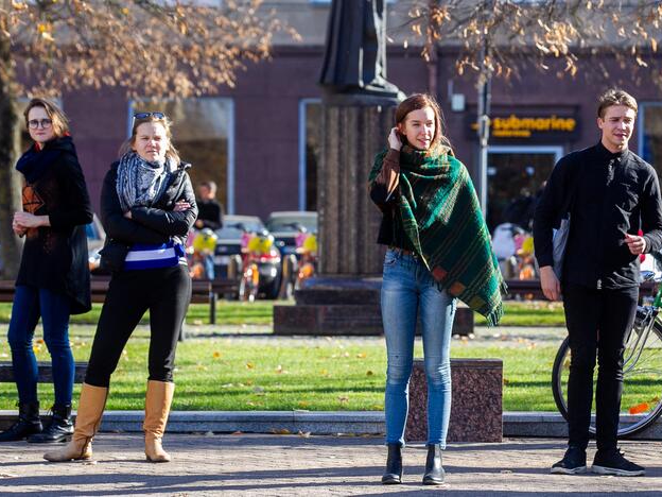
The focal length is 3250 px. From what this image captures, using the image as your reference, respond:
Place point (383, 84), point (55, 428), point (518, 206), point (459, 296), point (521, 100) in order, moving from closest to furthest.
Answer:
point (459, 296)
point (55, 428)
point (383, 84)
point (518, 206)
point (521, 100)

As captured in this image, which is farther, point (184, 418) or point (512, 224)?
point (512, 224)

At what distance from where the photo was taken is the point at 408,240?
48.8 ft

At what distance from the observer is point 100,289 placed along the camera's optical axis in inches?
1142

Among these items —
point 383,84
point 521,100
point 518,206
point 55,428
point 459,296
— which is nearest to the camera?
point 459,296

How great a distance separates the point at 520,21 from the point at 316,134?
110ft

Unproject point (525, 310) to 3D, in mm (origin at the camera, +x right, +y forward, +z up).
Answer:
(2304, 38469, -734)

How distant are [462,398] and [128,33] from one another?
25462mm

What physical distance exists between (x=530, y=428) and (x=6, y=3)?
20496 mm

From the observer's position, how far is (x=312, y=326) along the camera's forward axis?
31.6m

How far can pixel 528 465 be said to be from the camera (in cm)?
1647

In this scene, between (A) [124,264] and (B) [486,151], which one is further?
(B) [486,151]

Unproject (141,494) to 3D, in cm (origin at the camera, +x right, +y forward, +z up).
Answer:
(-85, 1457, -110)

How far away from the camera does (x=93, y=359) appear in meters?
16.3

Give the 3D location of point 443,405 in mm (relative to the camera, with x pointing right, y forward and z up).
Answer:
(524, 15078, -726)

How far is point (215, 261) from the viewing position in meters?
50.0

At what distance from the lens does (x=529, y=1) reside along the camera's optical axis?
2989 centimetres

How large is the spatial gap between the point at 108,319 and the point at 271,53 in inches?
1844

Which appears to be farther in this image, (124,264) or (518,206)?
(518,206)

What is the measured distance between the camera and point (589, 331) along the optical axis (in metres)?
15.9

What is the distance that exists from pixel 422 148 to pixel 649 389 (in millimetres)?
3623

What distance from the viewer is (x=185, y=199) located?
54.3 ft

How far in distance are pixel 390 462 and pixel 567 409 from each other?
244 centimetres
